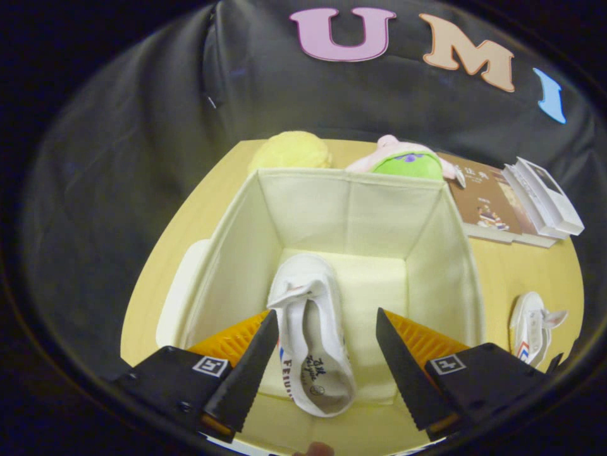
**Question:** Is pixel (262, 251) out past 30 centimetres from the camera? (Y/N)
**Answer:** N

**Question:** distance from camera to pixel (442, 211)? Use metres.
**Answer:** It's about 0.169 metres away.

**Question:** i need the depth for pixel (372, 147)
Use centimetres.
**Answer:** 53.9 centimetres, roughly.

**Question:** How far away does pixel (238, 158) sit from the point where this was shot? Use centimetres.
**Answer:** 58.3 centimetres from the camera.

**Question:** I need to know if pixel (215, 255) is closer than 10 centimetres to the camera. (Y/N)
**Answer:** N

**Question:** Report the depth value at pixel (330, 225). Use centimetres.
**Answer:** Depth: 25.7 centimetres.

